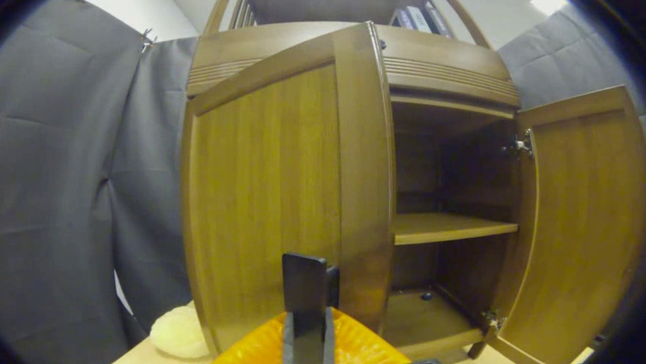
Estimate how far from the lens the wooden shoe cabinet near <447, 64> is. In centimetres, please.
32.3 centimetres

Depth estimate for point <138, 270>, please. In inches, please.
26.7 inches

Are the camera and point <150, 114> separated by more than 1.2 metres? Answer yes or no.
no

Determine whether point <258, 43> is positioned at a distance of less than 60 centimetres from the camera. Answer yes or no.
yes

